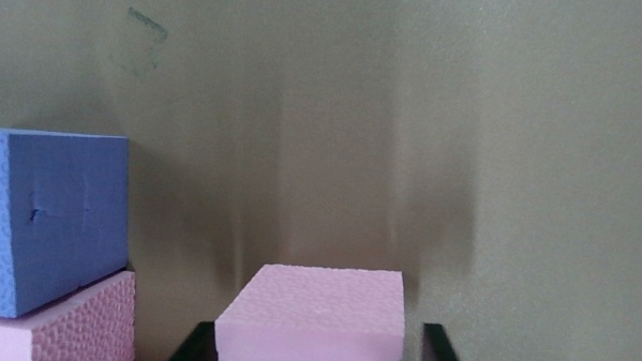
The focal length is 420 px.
To avoid the light blue block located at 62,180, does the gripper go right or left?
right
The light blue block located at 62,180: which way does the pink foam cube located at 311,336 have to move to get there, right or left?
left
Based on this camera view, which vertical direction (down or up) decreases the gripper's distance from the pink foam cube located at 311,336?
up
